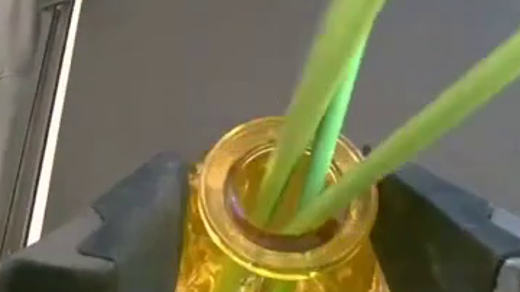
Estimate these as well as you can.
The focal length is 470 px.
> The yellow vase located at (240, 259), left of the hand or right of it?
Left
